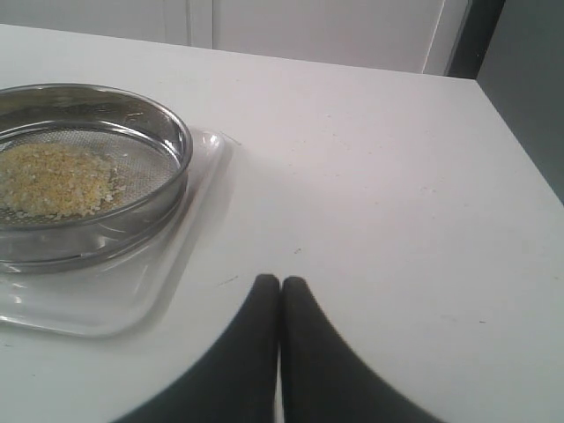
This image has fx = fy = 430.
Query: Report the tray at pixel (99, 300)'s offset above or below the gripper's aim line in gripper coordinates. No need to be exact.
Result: down 10 centimetres
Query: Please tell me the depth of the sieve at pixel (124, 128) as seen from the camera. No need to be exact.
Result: 43 centimetres
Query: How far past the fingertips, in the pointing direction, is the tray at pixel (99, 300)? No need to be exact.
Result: 15 centimetres
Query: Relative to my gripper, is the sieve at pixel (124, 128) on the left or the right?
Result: left
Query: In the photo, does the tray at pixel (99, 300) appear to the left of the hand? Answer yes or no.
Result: yes
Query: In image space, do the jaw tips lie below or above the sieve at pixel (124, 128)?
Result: below
